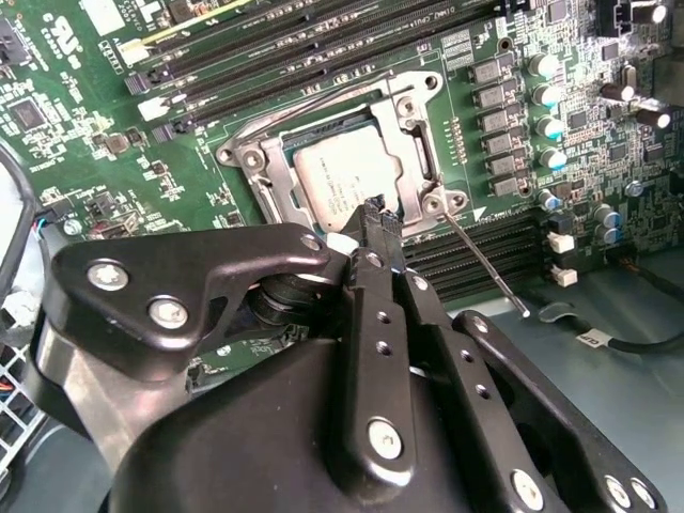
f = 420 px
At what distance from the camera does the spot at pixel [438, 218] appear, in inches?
8.0 inches or so.
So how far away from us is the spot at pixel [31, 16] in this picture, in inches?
That's 6.4 inches.
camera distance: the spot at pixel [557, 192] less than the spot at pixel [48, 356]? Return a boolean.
false
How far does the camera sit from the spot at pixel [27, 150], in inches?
Close to 7.4 inches.
